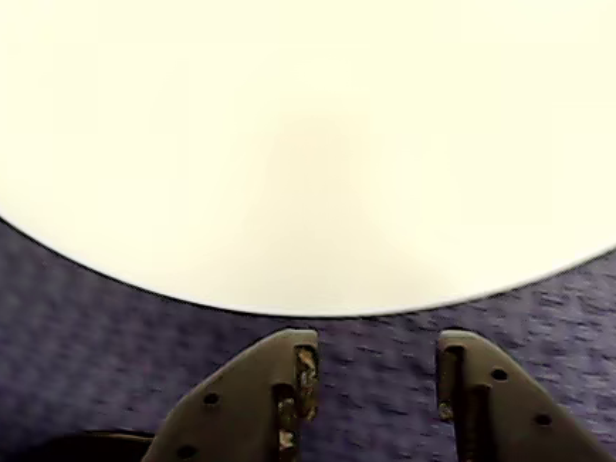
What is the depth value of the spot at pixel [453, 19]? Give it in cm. around 14.8 cm
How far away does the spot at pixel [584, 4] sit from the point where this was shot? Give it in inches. around 5.3 in
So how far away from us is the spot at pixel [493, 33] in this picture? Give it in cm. around 14.5 cm
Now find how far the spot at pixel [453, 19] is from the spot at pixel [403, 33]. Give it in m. around 0.011 m
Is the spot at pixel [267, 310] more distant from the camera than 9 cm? yep
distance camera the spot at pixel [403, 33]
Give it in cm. around 15.4 cm
